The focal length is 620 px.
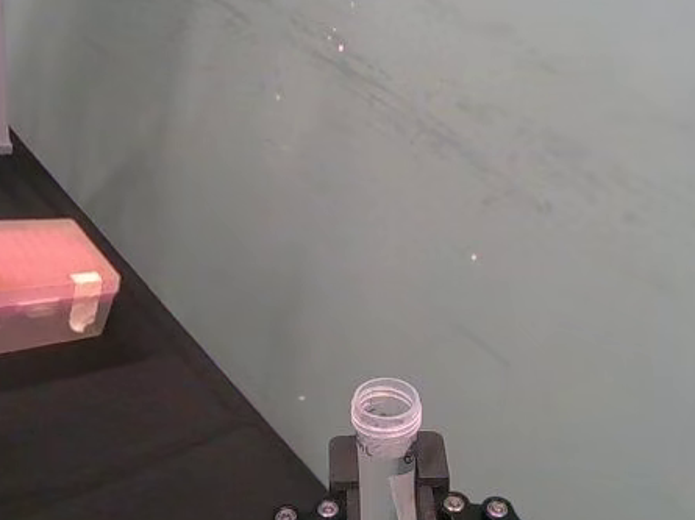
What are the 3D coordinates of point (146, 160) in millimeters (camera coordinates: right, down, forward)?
(-364, -181, 1111)

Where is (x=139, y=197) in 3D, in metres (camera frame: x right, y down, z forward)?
(-0.384, -0.116, 1.140)

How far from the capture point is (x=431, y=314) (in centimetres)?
76.3

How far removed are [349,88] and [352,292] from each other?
0.898 feet

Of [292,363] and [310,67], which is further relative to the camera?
[292,363]

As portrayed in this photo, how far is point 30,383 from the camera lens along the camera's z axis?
406 mm

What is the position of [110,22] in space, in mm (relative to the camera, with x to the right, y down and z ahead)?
(-444, -445, 1137)

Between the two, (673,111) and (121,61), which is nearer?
(673,111)

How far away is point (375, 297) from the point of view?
2.676ft

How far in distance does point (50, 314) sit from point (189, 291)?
66.1cm

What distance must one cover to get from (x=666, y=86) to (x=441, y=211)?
27.6 centimetres

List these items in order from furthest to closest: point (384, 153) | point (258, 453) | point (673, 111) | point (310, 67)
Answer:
point (310, 67) > point (384, 153) > point (673, 111) > point (258, 453)

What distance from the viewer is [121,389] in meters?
0.434

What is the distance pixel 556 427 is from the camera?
2.223 feet

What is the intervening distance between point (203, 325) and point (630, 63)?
0.767 meters

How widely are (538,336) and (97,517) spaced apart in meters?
0.483

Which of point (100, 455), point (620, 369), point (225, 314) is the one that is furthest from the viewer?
point (225, 314)

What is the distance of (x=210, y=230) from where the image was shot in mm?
1016

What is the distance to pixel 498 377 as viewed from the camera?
715mm

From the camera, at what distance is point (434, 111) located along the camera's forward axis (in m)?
0.729

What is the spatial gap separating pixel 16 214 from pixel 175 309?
57.9cm

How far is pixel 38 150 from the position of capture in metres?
1.375

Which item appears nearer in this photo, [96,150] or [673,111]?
[673,111]
